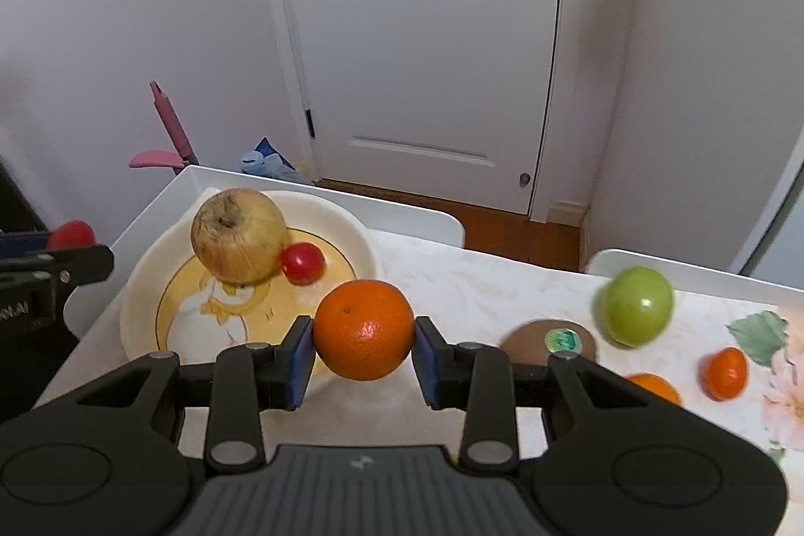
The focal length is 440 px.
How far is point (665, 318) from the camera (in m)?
0.239
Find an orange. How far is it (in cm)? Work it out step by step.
Location: (362, 327)
Opposite edges: (313, 330), (413, 330)
Size in the image = 413 − 313 = 100 px
Physical size ≈ 3.1 cm
Distance from the camera = focal length × physical size ÷ size in the image = 440 × 3.1 ÷ 100 = 13.6 cm
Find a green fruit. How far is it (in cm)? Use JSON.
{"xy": [638, 300], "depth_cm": 24.6}
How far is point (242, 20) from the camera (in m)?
1.106
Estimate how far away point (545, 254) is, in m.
1.290
